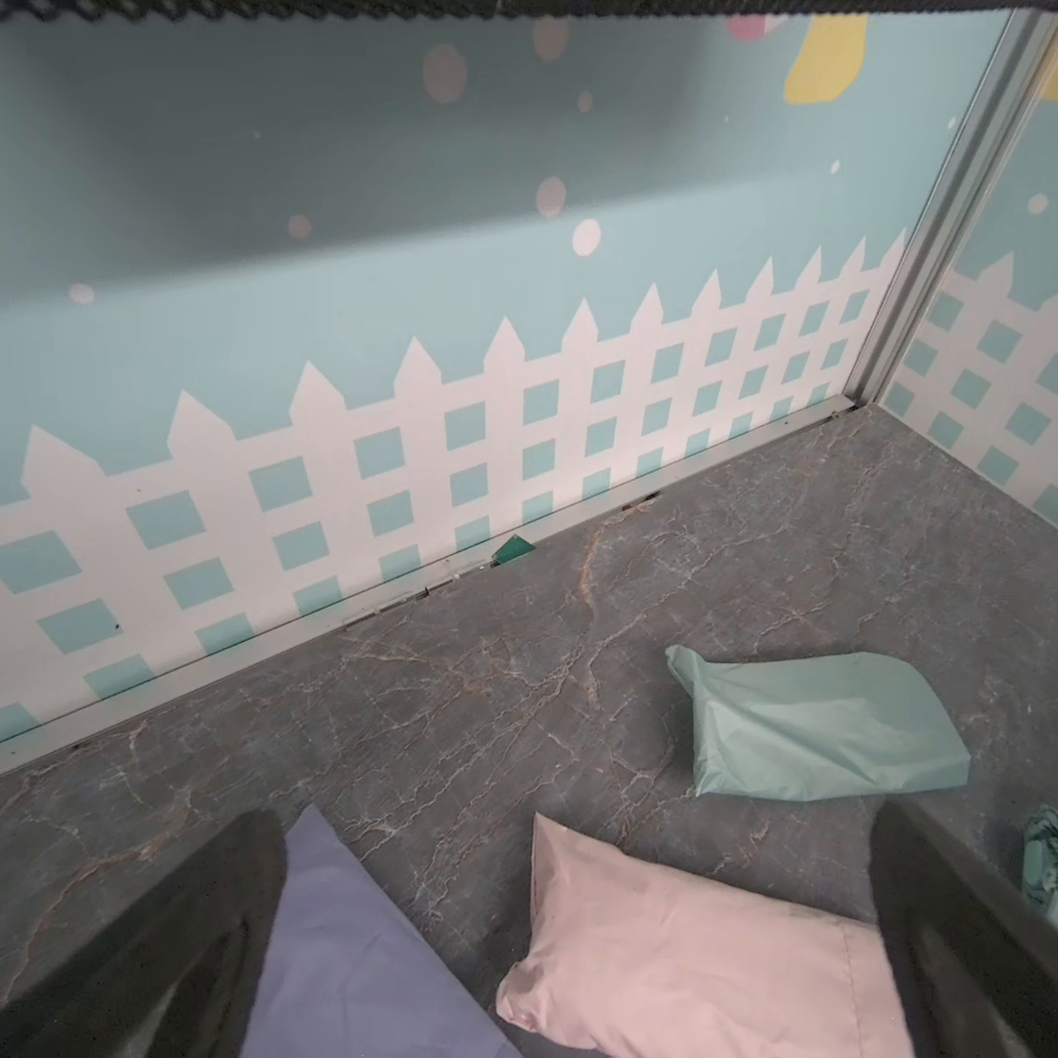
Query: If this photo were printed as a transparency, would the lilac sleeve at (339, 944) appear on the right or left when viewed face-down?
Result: right
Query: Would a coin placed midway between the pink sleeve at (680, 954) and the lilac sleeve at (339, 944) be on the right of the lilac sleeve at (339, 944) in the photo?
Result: yes
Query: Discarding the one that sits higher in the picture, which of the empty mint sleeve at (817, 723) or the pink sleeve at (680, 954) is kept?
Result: the pink sleeve
